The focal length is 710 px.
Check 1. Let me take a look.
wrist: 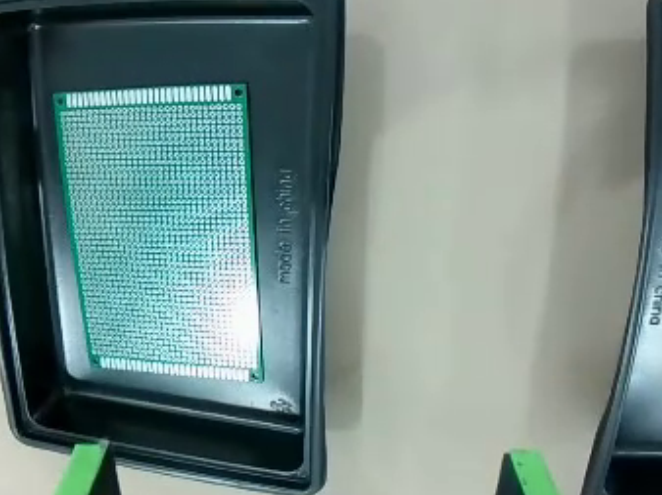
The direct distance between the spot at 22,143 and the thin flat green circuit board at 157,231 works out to 6.5 centimetres.
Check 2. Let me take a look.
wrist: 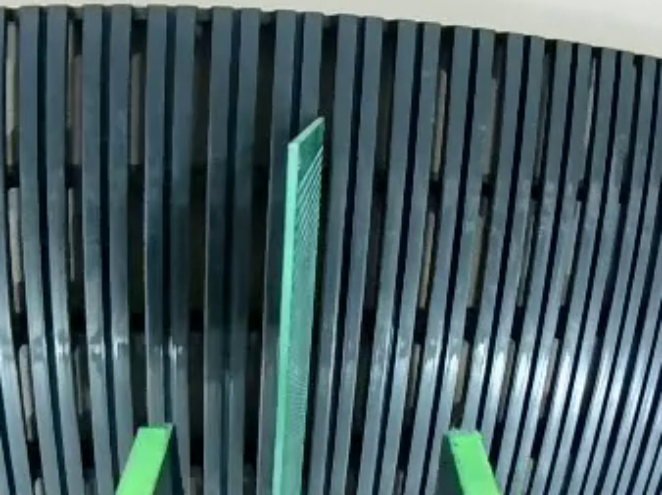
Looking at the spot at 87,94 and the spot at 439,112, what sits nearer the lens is the spot at 87,94.
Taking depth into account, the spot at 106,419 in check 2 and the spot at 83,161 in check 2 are 7.3 centimetres apart.
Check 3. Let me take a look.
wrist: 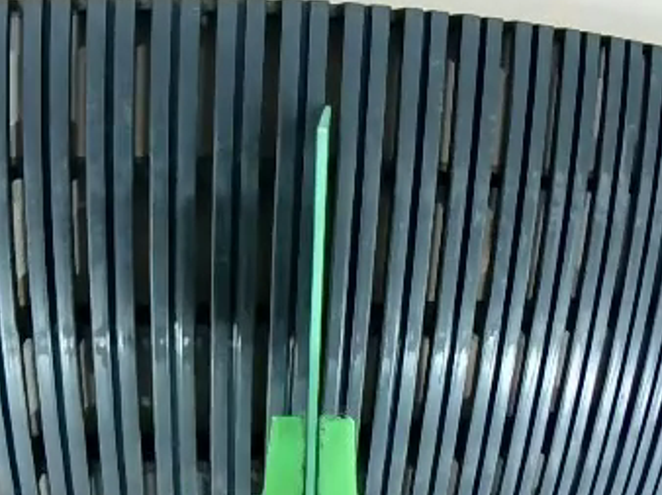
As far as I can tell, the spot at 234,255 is 18.2 centimetres from the camera.
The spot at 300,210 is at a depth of 18.0 centimetres.
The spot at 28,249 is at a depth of 16.7 centimetres.
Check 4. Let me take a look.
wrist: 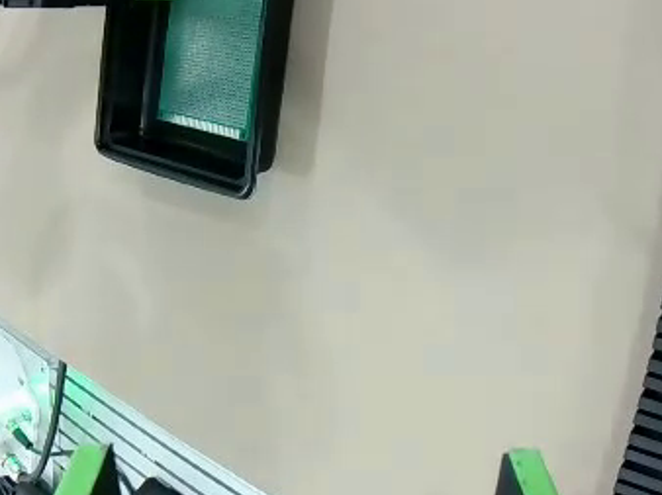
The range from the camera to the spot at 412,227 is 33.3 centimetres.
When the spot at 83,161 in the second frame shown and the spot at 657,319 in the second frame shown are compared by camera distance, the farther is the spot at 657,319 in the second frame shown.
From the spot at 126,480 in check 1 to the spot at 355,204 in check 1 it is 17.8 centimetres.
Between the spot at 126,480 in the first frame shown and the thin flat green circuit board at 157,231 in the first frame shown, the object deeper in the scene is the spot at 126,480 in the first frame shown.
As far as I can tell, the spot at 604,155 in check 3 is 19.6 centimetres from the camera.
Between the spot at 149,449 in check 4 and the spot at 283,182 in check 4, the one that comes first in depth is the spot at 283,182 in check 4.
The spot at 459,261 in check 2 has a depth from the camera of 19.8 centimetres.
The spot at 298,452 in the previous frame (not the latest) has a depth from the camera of 13.4 centimetres.
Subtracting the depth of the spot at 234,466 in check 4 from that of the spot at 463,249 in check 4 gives -11.8 centimetres.
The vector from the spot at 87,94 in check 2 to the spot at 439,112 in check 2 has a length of 9.3 centimetres.
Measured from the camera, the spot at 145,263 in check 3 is 17.8 centimetres away.
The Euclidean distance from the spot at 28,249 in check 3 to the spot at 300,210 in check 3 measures 7.1 centimetres.
